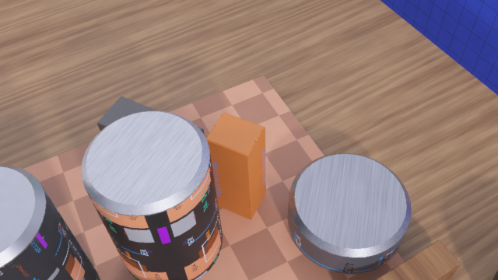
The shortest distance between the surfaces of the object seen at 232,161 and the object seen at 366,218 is 2 centimetres.
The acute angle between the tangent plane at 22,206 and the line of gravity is 90 deg.
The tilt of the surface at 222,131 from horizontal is 0 deg.
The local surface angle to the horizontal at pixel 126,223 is 90 deg.
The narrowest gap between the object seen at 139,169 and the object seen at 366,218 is 5 centimetres.
